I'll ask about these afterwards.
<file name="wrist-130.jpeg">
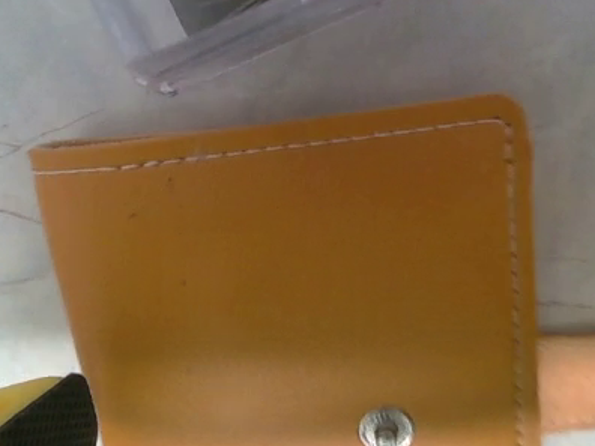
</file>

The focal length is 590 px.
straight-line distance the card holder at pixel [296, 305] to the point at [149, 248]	2.4 centimetres
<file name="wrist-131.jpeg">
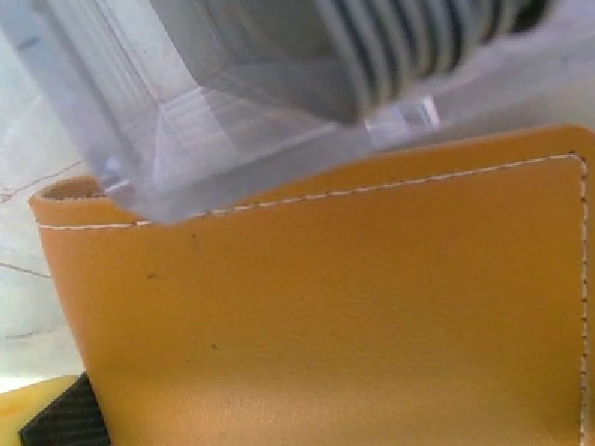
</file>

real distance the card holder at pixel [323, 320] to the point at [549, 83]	4.3 centimetres
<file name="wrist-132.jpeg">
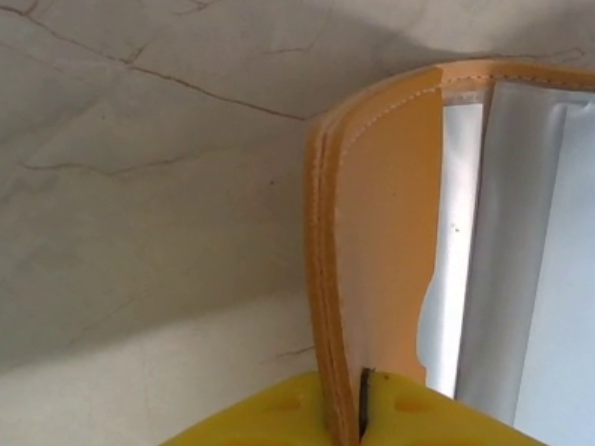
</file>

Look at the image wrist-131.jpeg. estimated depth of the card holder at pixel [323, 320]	7.8 centimetres
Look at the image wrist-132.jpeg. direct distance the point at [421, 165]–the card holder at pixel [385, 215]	1.6 centimetres
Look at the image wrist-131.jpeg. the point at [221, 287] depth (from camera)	7.7 centimetres
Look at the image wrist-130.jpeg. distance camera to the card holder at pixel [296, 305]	9.2 centimetres
